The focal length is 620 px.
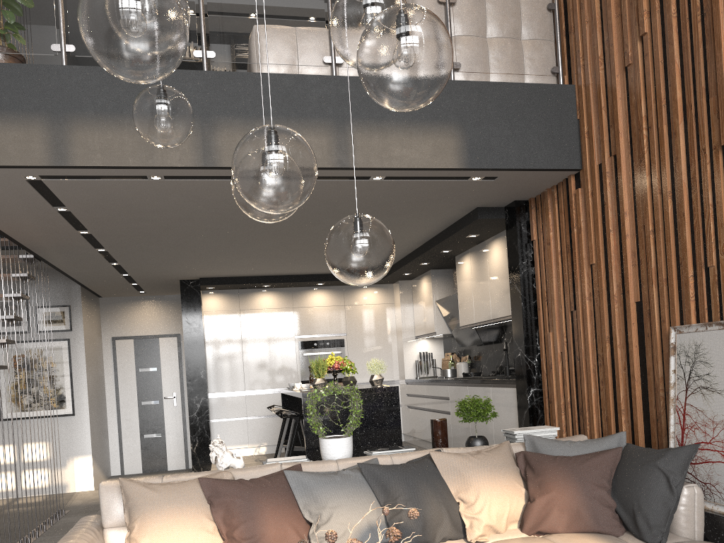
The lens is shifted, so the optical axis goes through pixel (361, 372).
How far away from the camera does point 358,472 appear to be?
3.39 m

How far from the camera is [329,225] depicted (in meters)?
5.62

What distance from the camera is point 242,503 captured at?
311 cm

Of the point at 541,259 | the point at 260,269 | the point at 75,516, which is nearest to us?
the point at 541,259

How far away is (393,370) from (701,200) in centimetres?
588

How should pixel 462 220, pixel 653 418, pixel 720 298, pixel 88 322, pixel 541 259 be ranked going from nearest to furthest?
pixel 720 298 < pixel 653 418 < pixel 541 259 < pixel 462 220 < pixel 88 322

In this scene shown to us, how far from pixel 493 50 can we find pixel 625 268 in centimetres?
181

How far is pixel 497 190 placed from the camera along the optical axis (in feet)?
15.8

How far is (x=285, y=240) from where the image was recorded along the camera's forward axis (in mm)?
6084

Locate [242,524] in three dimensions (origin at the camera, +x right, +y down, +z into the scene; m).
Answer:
(-0.59, 0.75, 3.05)

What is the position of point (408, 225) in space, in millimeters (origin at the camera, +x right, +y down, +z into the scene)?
(436, -1377, 5824)

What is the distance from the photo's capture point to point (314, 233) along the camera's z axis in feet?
19.3

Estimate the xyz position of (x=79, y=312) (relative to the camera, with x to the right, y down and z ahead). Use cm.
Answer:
(-364, -77, 798)

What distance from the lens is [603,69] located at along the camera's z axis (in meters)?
4.11

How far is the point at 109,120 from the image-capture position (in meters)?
3.73

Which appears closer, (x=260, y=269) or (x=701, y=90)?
(x=701, y=90)

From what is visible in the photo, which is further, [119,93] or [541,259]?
[541,259]

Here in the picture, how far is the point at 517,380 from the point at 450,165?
6.52 ft

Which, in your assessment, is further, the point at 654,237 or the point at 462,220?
the point at 462,220

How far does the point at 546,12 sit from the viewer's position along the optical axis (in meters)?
4.44

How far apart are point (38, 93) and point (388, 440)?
375 centimetres

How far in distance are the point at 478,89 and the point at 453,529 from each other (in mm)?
2949

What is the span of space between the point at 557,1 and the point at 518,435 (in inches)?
123
